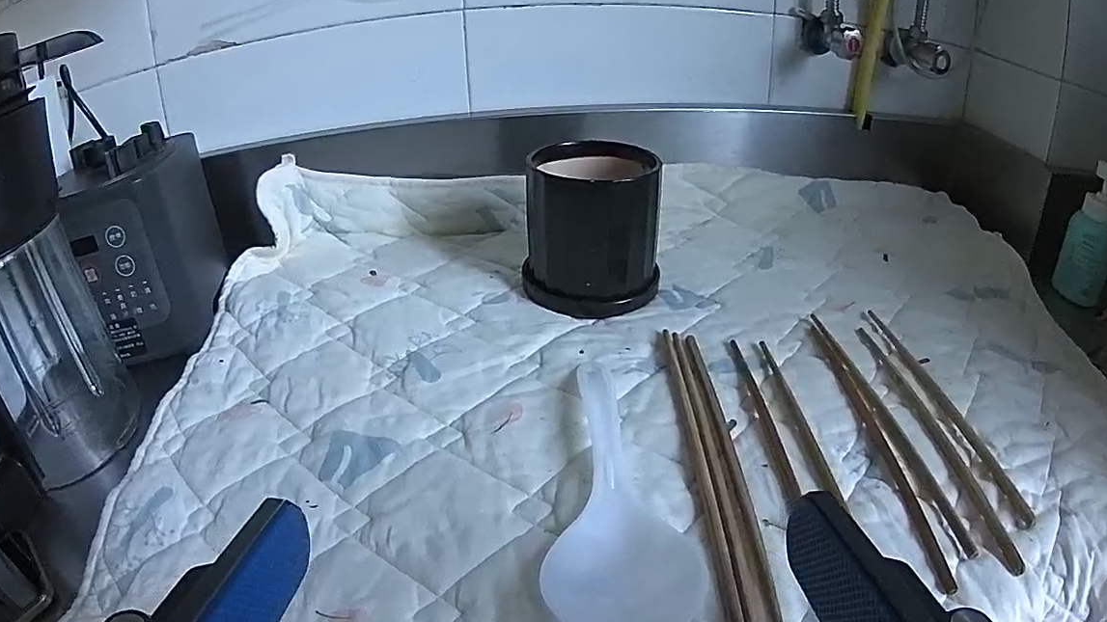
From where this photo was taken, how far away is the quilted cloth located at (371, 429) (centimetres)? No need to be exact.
Maybe 36 cm.
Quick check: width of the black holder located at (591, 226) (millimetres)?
102 mm, roughly.
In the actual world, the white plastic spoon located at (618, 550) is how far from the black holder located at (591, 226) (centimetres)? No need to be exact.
Around 24 cm, point to point.
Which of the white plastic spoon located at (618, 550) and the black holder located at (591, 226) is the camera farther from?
the black holder
